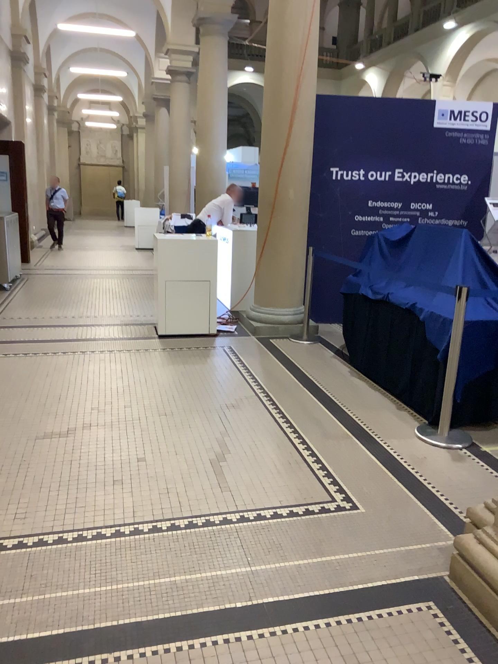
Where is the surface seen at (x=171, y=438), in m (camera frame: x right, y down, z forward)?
(-0.45, 0.67, 3.27)

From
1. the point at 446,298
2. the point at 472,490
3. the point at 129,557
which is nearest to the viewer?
the point at 129,557

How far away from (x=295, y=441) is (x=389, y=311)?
147 centimetres

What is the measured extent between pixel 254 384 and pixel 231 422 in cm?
73

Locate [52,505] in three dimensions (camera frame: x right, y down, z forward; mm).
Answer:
(-903, 834, 2545)

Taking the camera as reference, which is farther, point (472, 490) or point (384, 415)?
point (384, 415)

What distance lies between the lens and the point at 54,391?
12.8ft

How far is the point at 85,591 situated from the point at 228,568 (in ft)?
1.76

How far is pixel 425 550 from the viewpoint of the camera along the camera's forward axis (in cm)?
232

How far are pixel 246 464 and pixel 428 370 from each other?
1467 mm

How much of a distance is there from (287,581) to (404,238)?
3096 millimetres

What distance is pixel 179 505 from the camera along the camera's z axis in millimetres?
2582

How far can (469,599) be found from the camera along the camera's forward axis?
2016 millimetres

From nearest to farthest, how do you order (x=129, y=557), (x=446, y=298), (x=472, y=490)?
(x=129, y=557) < (x=472, y=490) < (x=446, y=298)

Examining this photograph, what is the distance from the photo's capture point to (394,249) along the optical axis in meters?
4.55

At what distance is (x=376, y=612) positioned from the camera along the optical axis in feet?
6.46

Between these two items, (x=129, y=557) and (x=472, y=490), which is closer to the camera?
(x=129, y=557)

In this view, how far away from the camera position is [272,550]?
229cm

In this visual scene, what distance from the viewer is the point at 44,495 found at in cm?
263

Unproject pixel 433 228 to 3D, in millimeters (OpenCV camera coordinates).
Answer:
(1421, -740, 4238)

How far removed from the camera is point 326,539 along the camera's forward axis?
7.79ft

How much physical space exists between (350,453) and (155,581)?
1430 millimetres
